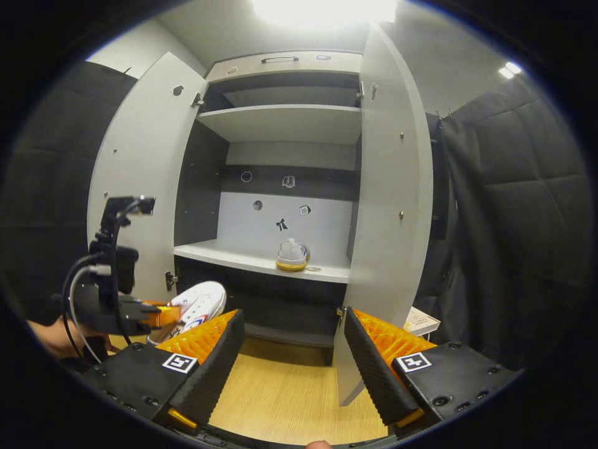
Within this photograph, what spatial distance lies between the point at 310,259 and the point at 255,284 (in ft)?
0.809

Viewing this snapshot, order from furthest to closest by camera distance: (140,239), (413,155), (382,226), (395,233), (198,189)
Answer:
(198,189) > (140,239) > (382,226) > (395,233) > (413,155)

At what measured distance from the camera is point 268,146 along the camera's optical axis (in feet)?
2.198

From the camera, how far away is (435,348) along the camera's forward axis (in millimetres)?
61

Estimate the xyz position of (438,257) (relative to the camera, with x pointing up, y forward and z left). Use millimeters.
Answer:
(-197, 868, -752)

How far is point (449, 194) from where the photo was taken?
0.857 m

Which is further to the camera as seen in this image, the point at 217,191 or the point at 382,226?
the point at 217,191

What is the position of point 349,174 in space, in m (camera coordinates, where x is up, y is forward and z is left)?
(0.193, 0.650, -0.172)

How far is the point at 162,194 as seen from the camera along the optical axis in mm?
389

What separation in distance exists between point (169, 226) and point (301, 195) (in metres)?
0.431

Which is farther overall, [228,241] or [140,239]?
[228,241]

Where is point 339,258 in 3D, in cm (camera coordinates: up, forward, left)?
(-11.8, 59.7, -12.6)

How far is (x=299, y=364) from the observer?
41.5cm

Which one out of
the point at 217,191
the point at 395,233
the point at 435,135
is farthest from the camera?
the point at 435,135

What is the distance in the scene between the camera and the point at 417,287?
0.136 m

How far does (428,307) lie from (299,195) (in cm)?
100.1

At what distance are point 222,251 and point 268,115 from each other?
44.4cm

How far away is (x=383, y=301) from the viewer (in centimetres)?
18.0

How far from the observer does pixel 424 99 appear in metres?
0.864

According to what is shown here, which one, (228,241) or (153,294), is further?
(228,241)

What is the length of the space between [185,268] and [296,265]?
342mm

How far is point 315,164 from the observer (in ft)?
2.162

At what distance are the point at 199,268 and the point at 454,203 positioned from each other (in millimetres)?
1216
